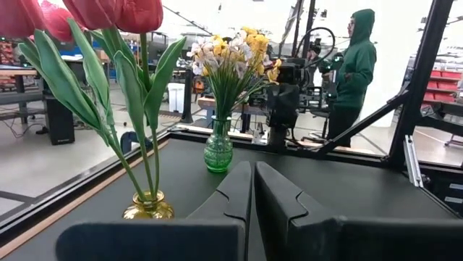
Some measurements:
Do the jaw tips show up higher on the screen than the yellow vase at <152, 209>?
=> Yep
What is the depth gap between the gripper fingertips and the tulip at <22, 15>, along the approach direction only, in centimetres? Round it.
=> ~6 centimetres
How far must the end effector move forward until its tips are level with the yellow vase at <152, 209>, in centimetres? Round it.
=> ~14 centimetres
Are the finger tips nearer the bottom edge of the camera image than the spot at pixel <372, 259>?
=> Nope
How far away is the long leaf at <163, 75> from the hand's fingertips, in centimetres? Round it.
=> ~14 centimetres
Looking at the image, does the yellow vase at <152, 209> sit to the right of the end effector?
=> Nope
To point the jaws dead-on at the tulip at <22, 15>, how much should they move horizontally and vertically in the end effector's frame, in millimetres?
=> Left: 140 millimetres, then up: 74 millimetres
